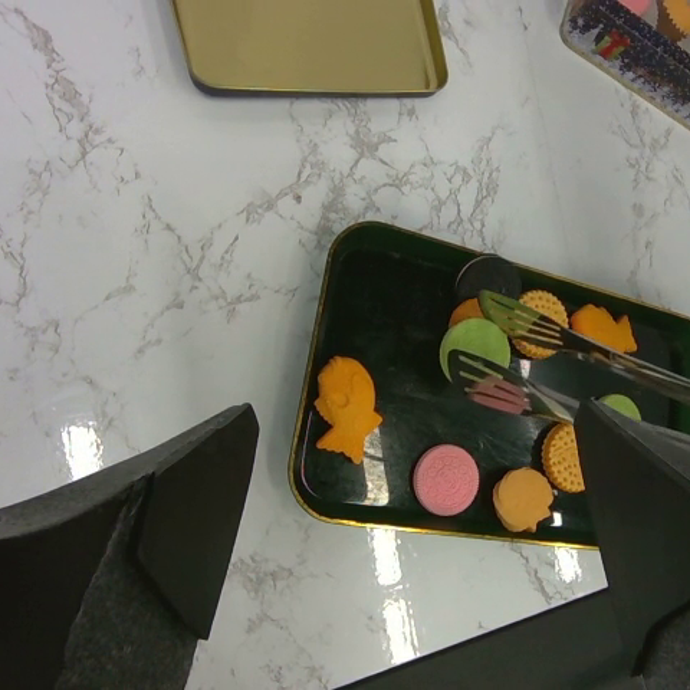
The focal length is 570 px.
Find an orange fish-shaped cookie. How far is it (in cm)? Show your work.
Position in the image: (345, 403)
Edge pixels: (346, 358), (350, 457)
Span in the image = sqrt((350 - 346)^2 + (457 - 358)^2) = 99 px
Actual span: about 5.9 cm
Depth = focal length * actual span / span in the image = 570 * 5.9 / 99 = 34.0 cm
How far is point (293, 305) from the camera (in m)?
0.346
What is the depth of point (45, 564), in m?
0.066
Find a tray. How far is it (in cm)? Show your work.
Position in the image: (256, 46)
Edge pixels: (184, 47), (442, 47)
Span in the image = 442 - 184 = 258 px
Actual span: about 17.3 cm
Depth = focal length * actual span / span in the image = 570 * 17.3 / 258 = 38.2 cm
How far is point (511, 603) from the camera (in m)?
0.377
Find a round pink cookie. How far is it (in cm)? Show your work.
Position in the image: (447, 470)
Edge pixels: (445, 444), (445, 515)
Span in the image = 515 - 444 = 71 px
Actual span: about 4.4 cm
Depth = focal length * actual span / span in the image = 570 * 4.4 / 71 = 35.3 cm
